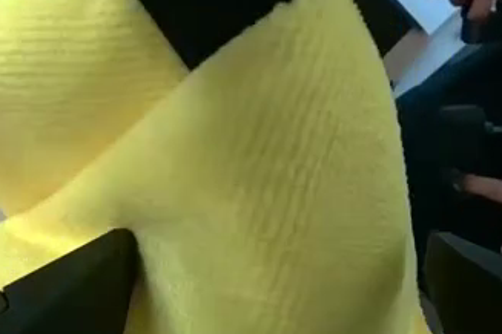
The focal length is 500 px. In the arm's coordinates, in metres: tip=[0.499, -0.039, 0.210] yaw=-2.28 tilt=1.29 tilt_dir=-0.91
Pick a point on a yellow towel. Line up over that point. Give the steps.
Yellow towel: pixel (234, 158)
Where the gripper would land: (292, 256)
Gap right in the image ≈ -0.025 m
Gap up in the image ≈ 0.001 m
Image right, in the arm's axes = (cos(yaw), sin(yaw)) = (cos(-2.28), sin(-2.28)) = (-0.651, -0.759)
Image up, in the arm's axes = (-sin(yaw), cos(yaw)) = (0.759, -0.651)
Move = gap right × image right + gap up × image up = -0.025 × (-0.651, -0.759) + 0.001 × (0.759, -0.651) = (0.017, 0.018) m
Target = tip + move = (0.499, -0.039) + (0.017, 0.018) = (0.516, -0.021) m
Length of the move = √(0.017² + 0.018²) = 0.025 m
Lined up before the move (within 0.02 m)? 0.025 ≥ 0.02, so no
